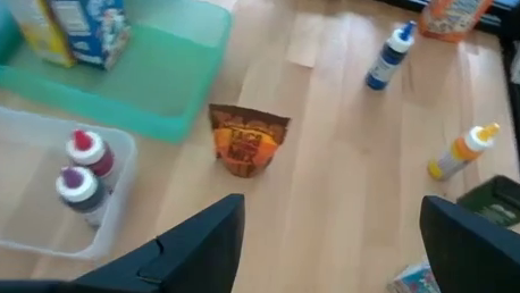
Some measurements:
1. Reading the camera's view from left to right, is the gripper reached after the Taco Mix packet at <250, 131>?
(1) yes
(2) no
(1) yes
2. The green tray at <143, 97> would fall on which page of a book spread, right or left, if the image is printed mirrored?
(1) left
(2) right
(2) right
